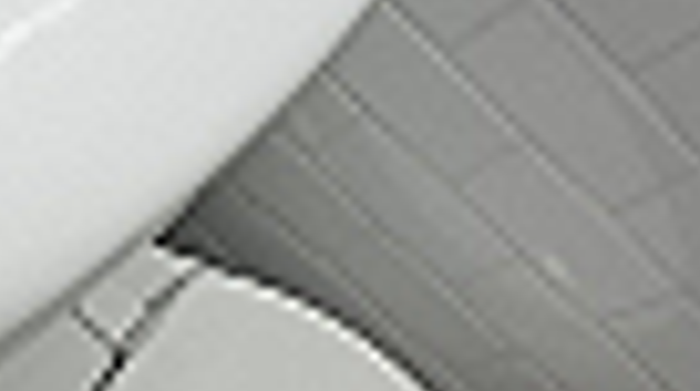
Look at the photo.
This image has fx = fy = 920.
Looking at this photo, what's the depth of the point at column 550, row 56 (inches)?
21.5 in
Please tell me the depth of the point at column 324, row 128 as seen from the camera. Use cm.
65.8 cm
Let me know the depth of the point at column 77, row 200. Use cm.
18.4 cm
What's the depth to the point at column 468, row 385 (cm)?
77.7 cm
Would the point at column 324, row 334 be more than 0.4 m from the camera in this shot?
Yes
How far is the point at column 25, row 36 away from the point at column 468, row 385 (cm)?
64.0 cm
